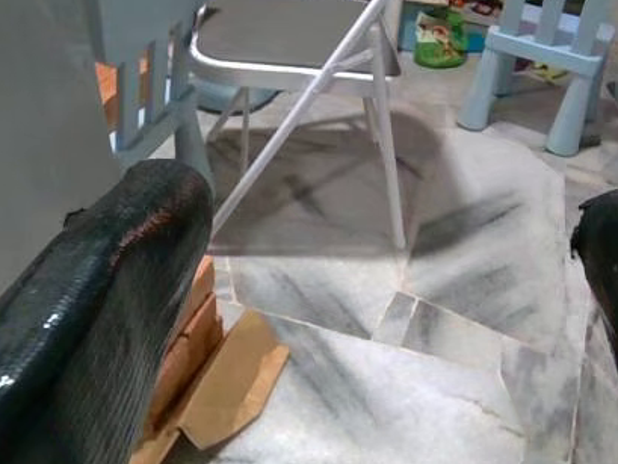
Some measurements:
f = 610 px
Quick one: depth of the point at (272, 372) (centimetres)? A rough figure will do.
The depth of the point at (272, 372) is 97 centimetres.
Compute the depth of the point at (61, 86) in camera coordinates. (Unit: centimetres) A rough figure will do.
The z-distance from the camera to the point at (61, 86) is 61 centimetres.
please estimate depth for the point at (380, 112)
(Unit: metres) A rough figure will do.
From where the picture was taken, the point at (380, 112) is about 0.98 metres away.
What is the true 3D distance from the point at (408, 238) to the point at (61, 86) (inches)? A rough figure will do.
Between the point at (408, 238) and the point at (61, 86), the distance is 30 inches.
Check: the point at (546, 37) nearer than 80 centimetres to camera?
no
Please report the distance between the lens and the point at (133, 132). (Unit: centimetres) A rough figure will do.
The distance between the lens and the point at (133, 132) is 95 centimetres.
